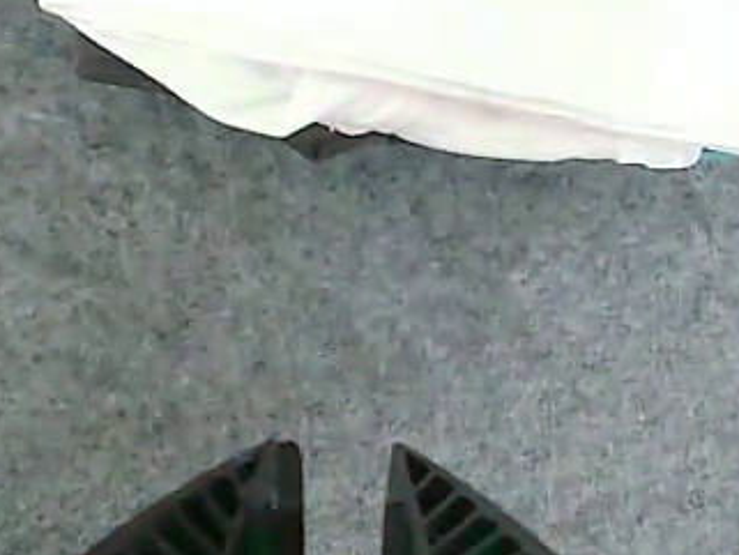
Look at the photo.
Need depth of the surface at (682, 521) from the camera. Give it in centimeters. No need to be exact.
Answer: 28 cm, roughly.
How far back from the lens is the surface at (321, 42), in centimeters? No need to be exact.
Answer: Around 18 cm.
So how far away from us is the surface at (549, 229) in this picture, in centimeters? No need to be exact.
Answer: Approximately 26 cm.
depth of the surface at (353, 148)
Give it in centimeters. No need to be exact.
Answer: 25 cm.
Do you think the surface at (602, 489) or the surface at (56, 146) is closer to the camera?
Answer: Should be the surface at (56, 146).
